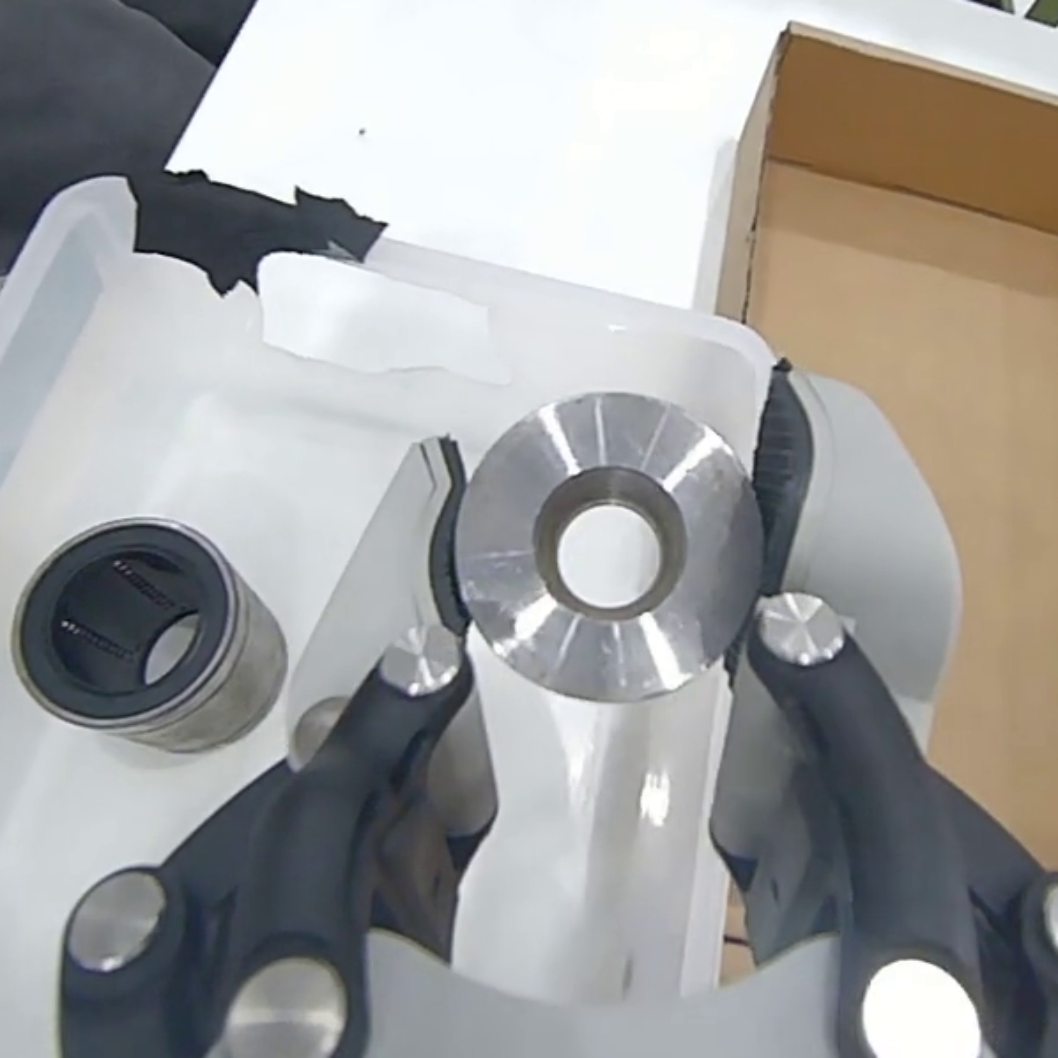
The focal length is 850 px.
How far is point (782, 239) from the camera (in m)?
0.374
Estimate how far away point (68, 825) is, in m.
0.243
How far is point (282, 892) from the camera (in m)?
0.066
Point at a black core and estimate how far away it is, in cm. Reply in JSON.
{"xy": [149, 643], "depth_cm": 23.9}
